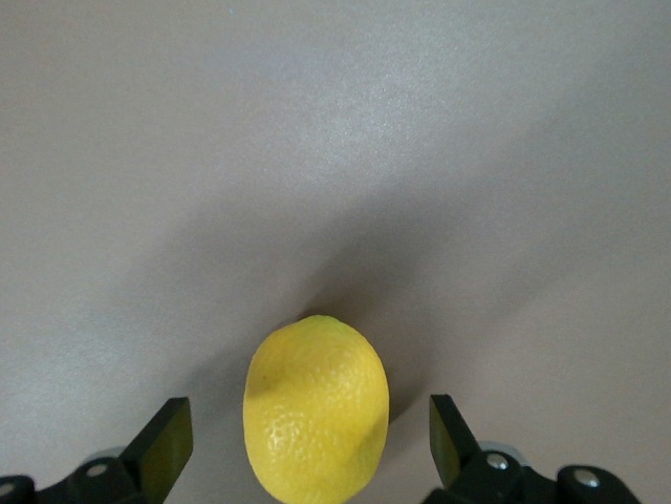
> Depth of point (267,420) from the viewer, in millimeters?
Roughly 156 mm.
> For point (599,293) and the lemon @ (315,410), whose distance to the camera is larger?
Point (599,293) lies farther out.
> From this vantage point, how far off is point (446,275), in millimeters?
Around 204 mm.
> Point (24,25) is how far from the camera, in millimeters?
It's about 183 mm away.
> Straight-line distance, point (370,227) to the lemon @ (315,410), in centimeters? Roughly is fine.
~9 cm
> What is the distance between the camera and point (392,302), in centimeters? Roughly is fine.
Looks like 21 cm.
